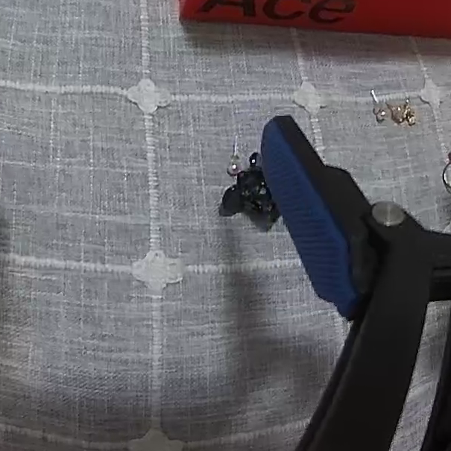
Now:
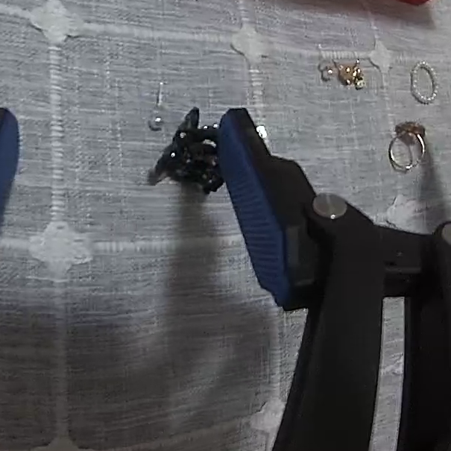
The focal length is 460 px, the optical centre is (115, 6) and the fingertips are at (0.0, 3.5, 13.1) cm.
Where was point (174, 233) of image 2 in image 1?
[250, 258]
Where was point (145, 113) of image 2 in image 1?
[224, 162]
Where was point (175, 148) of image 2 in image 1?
[247, 188]
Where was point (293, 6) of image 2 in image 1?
[347, 60]
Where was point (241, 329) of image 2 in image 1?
[310, 338]
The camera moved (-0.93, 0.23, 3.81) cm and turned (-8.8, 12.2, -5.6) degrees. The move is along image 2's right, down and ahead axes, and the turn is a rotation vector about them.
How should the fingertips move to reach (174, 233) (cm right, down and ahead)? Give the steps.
Match in image 1: (250, 258)
Lens distortion: too large to triangulate
Depth by eye ≈ 12.6 cm
Right of the camera ≈ 1.8 cm
Down from the camera ≈ 6.9 cm
Offset = (right, down, depth) - fingertips = (1.8, 6.9, 12.6) - (0.0, 3.5, 13.1) = (1.8, 3.4, -0.5) cm
Would the fingertips close on that exact spot? no
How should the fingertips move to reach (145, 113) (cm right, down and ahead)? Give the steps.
Match in image 1: (224, 162)
Lens distortion: too large to triangulate
Depth by eye ≈ 14.1 cm
Right of the camera = (x - centre x) * depth / focal length = (145 - 115) * 14.1 / 460 = 0.9 cm
Down from the camera = (y - centre y) * depth / focal length = (113 - 6) * 14.1 / 460 = 3.3 cm
Offset = (right, down, depth) - fingertips = (0.9, 3.3, 14.1) - (0.0, 3.5, 13.1) = (0.9, -0.2, 1.0) cm
Would the fingertips close on that exact spot? maybe
